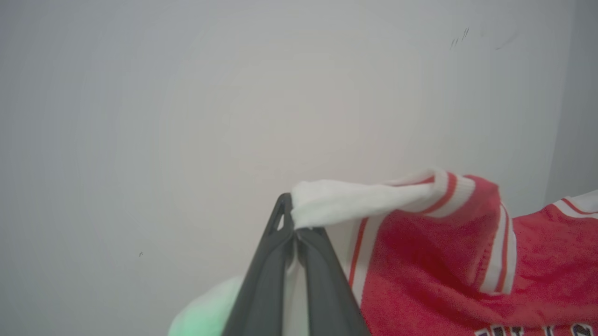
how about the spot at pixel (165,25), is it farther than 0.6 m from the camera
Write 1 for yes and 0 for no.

0

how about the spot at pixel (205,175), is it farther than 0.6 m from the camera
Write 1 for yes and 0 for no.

0

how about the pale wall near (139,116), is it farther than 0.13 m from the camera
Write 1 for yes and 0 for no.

1

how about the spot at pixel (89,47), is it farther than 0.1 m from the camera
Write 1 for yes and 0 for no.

1

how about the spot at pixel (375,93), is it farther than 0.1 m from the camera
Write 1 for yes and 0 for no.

1

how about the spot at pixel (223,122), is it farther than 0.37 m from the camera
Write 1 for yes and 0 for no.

0

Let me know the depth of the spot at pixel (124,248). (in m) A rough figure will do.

0.26 m

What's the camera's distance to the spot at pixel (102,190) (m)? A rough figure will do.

0.26 m

